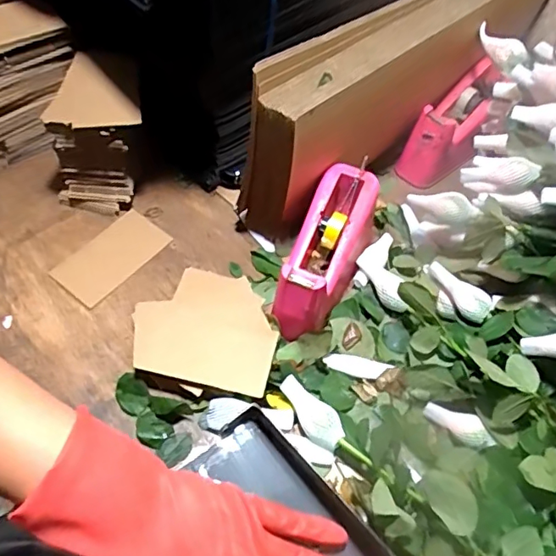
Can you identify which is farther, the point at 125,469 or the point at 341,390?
the point at 341,390

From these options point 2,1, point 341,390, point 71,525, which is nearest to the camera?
point 71,525

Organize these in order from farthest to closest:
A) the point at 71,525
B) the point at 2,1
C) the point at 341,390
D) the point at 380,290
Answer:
the point at 2,1 → the point at 380,290 → the point at 341,390 → the point at 71,525

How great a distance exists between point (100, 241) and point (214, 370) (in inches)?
9.29

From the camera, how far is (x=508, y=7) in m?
0.71

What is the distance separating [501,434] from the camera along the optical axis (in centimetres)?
53.2

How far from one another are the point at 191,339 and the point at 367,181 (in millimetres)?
269

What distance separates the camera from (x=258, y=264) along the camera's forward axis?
2.171 ft

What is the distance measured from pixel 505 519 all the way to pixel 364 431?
141 millimetres

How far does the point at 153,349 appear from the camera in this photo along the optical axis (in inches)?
22.70

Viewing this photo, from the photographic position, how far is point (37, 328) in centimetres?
61.4

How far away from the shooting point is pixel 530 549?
436 millimetres

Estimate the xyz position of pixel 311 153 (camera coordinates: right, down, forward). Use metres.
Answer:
(0.036, -0.134, 0.576)

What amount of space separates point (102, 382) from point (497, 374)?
40.8 cm

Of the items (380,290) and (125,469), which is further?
(380,290)

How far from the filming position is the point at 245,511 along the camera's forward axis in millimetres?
337

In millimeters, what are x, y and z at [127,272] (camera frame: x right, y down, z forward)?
(-182, -7, 646)

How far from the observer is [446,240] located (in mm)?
646

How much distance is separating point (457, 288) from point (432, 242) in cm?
8.6

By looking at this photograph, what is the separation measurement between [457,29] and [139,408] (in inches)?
22.47

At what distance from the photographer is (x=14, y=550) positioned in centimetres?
48.7

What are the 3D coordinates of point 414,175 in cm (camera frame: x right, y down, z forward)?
(19.3, -14.4, 75.1)

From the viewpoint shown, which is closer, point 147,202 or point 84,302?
point 84,302
